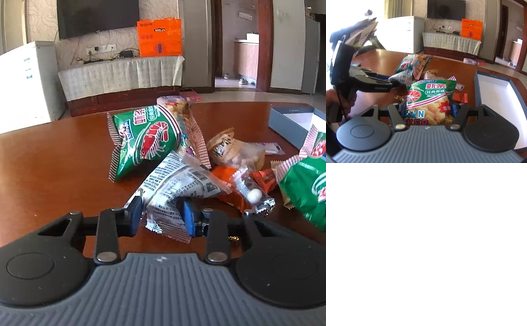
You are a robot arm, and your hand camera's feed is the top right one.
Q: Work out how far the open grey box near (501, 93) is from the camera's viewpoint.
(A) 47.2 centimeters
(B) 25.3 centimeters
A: B
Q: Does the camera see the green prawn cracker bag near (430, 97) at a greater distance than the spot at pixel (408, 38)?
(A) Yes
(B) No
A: B
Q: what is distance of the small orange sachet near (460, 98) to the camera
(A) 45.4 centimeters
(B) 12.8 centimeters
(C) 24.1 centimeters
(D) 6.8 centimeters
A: C
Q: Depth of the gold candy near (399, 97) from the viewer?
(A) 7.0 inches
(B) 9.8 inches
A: B
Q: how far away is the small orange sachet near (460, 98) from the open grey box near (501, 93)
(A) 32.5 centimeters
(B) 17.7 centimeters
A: B
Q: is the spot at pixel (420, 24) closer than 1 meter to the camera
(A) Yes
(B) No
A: B
